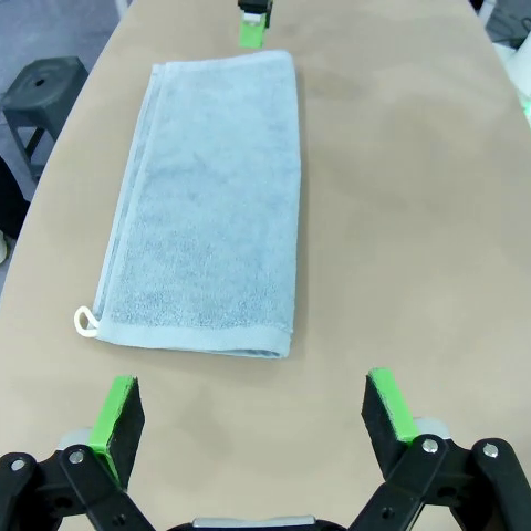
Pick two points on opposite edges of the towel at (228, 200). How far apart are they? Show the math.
True size ≈ 17.6 cm
Endpoints: (120, 191), (298, 206)
Size in the image = √((298 - 120)² + (206 - 191)²) = 179 px
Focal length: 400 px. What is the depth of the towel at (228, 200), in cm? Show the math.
Distance = focal length × true size / size in the image = 400 × 17.6 / 179 = 39.3 cm
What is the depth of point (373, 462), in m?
0.28
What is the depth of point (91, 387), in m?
0.31
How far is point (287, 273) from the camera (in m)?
0.34
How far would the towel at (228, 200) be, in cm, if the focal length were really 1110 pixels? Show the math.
Distance = focal length × true size / size in the image = 1110 × 17.6 / 179 = 109.1 cm
